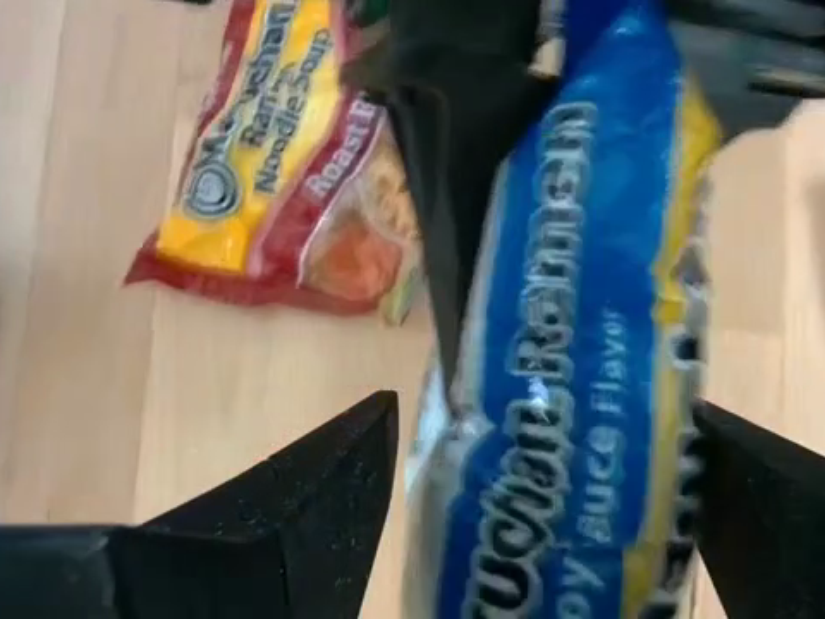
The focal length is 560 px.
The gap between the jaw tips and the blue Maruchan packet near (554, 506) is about 1.2 inches.
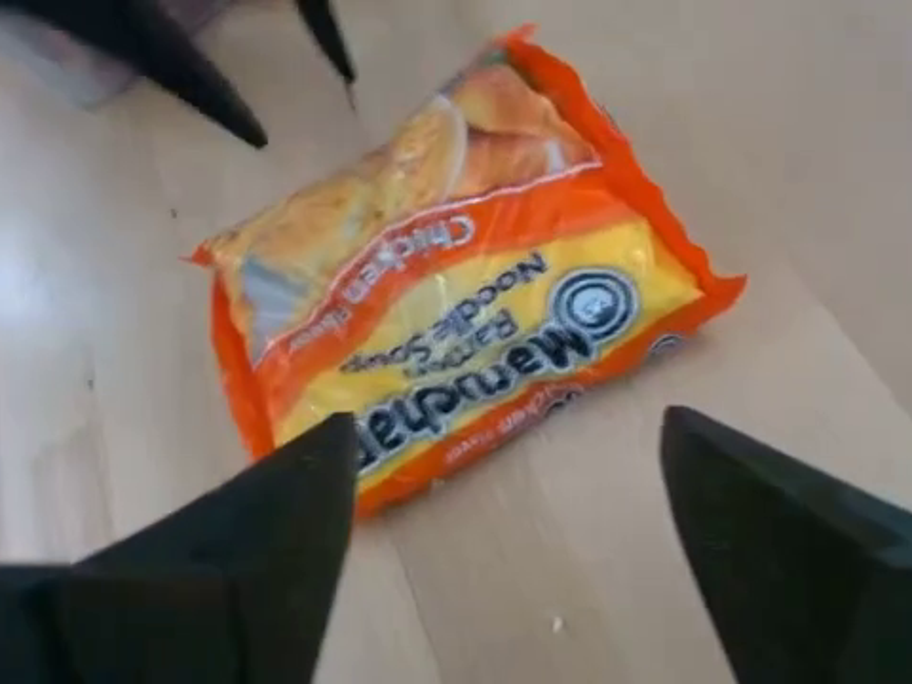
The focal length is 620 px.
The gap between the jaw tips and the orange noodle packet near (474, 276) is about 2.8 inches.
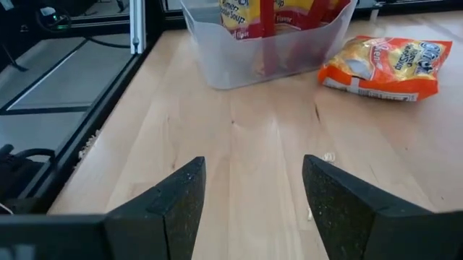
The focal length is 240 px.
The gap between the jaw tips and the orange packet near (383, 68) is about 8.8 inches.
